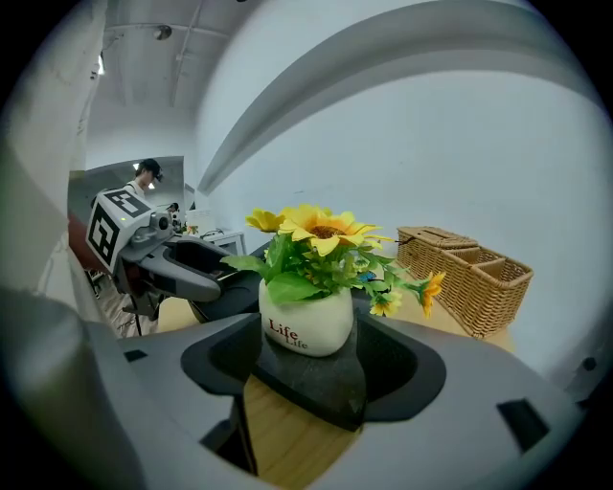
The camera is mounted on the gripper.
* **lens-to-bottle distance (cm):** Not in view.
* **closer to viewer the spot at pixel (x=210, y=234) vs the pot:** pot
